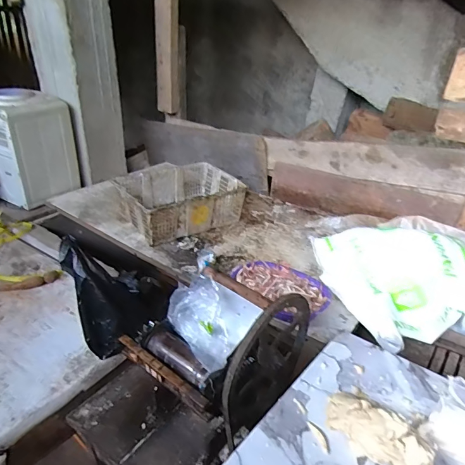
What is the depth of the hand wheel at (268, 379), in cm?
73.6
